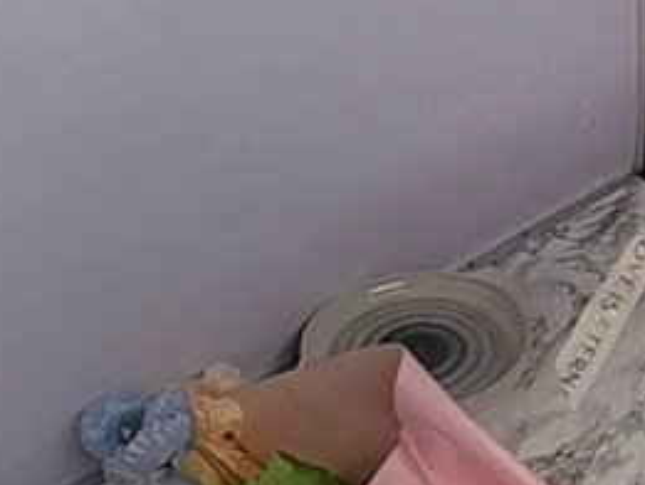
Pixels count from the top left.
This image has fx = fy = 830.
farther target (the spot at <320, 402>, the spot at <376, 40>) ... The spot at <376, 40>.
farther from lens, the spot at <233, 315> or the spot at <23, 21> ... The spot at <233, 315>.
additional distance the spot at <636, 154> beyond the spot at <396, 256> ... 16.9 centimetres.
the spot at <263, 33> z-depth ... 60.5 centimetres.
